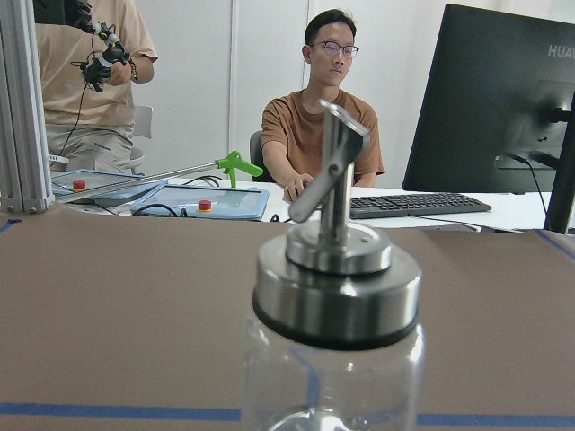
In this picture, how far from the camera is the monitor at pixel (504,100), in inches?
around 29.2 inches

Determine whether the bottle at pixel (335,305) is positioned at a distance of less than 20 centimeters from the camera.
yes

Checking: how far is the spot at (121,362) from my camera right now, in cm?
around 32.4 centimeters

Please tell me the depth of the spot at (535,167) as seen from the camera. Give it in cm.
around 82.5 centimeters

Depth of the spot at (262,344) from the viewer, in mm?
around 120 millimeters

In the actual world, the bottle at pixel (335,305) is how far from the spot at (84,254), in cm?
around 47.7 centimeters

